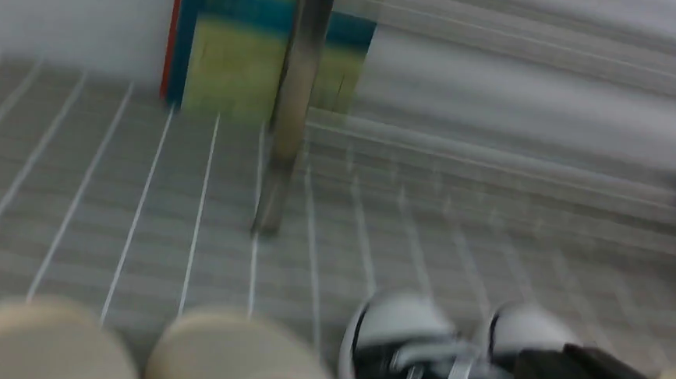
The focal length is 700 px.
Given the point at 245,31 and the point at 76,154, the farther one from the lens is the point at 245,31.
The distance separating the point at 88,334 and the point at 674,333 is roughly 0.470 metres.
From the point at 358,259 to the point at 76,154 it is 0.235 metres.
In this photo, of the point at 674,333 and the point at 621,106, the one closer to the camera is the point at 674,333.
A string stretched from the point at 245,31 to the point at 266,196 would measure 0.190 metres.
